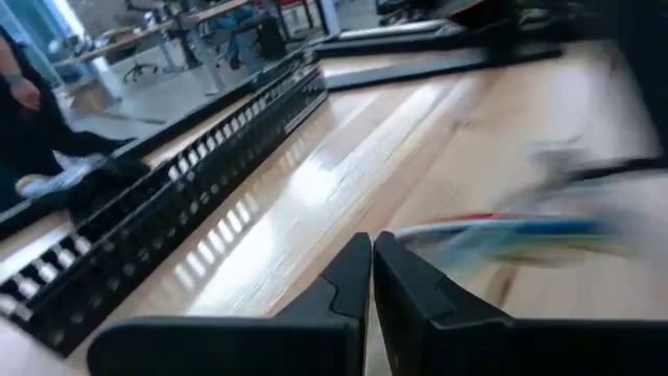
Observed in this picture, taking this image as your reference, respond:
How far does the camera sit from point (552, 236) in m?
0.20

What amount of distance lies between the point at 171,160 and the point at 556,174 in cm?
33.4

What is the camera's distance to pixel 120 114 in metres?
3.09

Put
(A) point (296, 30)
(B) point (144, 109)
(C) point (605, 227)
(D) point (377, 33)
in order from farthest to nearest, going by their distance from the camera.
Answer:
1. (A) point (296, 30)
2. (B) point (144, 109)
3. (D) point (377, 33)
4. (C) point (605, 227)

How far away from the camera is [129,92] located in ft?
11.02

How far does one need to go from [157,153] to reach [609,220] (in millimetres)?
521

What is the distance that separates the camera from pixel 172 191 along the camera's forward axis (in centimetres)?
28.3

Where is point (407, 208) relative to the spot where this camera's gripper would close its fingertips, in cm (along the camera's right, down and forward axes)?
(4.3, -0.6, 14.5)

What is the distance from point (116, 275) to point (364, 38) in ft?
1.90

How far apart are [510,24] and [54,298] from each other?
0.59m

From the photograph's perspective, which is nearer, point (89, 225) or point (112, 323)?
point (112, 323)

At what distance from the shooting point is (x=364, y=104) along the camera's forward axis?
0.43 metres

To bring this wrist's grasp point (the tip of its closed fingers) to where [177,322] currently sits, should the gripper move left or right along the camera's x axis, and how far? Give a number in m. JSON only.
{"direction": "left", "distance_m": 0.027}

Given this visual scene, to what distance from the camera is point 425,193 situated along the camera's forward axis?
0.26 m

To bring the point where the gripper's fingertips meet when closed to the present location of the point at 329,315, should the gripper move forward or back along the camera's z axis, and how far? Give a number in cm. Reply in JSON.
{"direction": "back", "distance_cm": 5.1}

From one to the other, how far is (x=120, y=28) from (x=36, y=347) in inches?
148.90

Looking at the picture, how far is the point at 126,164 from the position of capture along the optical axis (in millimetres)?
374

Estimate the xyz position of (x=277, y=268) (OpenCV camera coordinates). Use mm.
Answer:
(-42, 55, 238)

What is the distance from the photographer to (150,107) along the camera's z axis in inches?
118.78

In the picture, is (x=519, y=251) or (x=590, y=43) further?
(x=590, y=43)

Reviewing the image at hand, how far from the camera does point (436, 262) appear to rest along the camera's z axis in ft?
0.68

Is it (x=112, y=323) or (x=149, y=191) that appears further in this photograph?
(x=149, y=191)

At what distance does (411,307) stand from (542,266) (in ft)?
0.52

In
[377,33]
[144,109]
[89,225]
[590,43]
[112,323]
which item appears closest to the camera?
[112,323]

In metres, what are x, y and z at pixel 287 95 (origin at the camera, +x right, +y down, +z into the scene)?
(-0.060, -0.117, 0.417)

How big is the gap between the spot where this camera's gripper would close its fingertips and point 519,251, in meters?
0.13

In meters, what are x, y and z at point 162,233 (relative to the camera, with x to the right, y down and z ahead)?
(-0.143, 0.035, 0.275)
